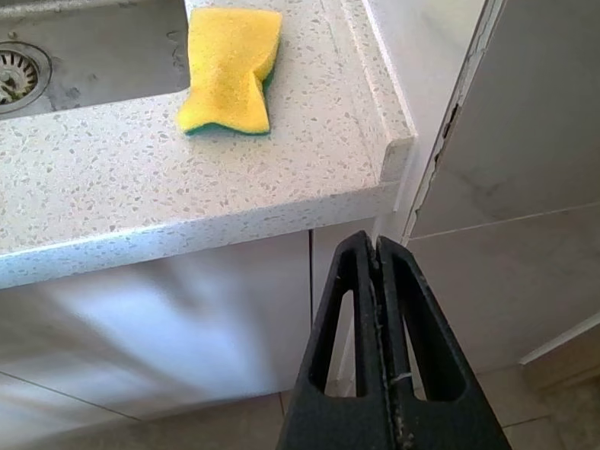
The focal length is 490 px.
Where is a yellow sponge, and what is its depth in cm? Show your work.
Location: (234, 34)
Edges: (190, 67), (267, 76)
Apparent size = sqrt((267 - 190)**2 + (76 - 67)**2) = 78 px
Physical size ~ 5.2 cm
Depth = focal length * physical size / apparent size = 490 * 5.2 / 78 = 32.7 cm
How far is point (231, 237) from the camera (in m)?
0.330
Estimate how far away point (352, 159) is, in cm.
32.0
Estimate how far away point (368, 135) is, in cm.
31.8
